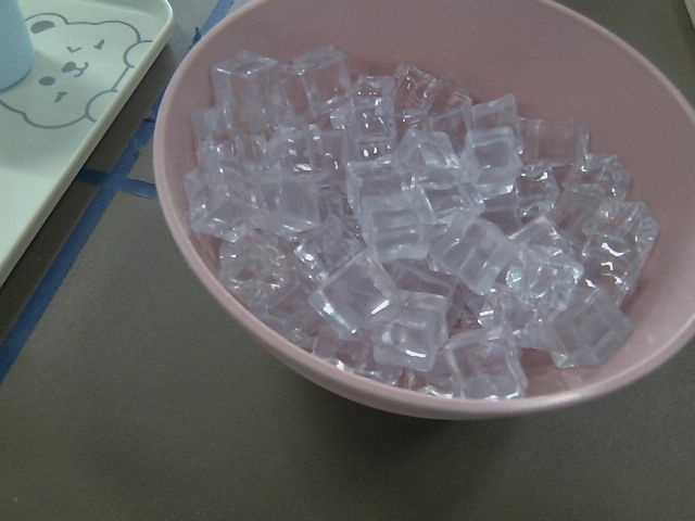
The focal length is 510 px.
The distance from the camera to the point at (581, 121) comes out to 9 inches.
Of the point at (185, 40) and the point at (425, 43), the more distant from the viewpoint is the point at (185, 40).
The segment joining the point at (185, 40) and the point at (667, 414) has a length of 14 inches.
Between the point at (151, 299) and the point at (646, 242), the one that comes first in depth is the point at (646, 242).
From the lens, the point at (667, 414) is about 9 inches away.
